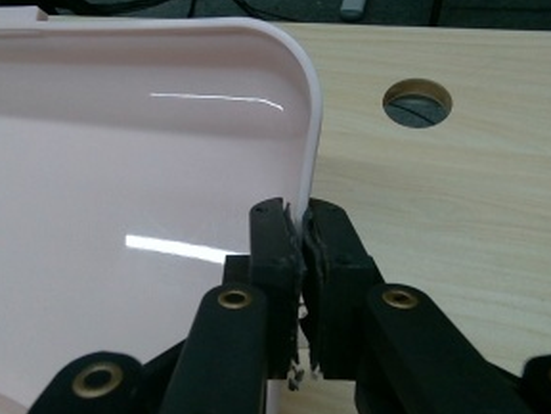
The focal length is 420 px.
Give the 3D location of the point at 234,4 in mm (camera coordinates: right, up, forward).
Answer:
(-144, 703, 1436)

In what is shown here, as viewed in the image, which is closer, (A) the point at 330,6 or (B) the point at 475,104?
(B) the point at 475,104

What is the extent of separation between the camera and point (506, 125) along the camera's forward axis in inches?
11.71

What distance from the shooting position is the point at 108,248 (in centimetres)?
18.1

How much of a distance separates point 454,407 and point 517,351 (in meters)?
0.215

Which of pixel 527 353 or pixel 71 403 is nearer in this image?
pixel 71 403

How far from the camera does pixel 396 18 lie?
4.167 ft

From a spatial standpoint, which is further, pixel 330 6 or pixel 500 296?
pixel 330 6

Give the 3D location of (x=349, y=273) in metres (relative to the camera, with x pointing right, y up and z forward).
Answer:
(0.013, -0.012, 0.077)

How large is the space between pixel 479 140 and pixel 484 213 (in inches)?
2.28

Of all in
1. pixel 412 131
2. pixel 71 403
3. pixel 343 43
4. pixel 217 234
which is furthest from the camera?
pixel 343 43

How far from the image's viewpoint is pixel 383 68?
342 millimetres

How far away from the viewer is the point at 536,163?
280mm

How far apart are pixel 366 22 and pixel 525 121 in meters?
1.116

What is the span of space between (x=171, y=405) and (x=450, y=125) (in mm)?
301

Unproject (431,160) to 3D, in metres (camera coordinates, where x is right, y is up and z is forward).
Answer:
(0.108, 0.033, 0.292)

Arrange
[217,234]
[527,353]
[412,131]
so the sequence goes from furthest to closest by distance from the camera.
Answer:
1. [412,131]
2. [527,353]
3. [217,234]

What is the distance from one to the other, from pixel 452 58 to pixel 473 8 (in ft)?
3.621

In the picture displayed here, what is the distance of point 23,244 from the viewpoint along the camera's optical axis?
19.2 cm

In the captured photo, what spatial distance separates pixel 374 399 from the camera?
2.84 inches

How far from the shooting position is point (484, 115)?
0.304 m

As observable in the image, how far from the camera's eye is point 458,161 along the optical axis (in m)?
0.289

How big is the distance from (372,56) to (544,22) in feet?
3.694
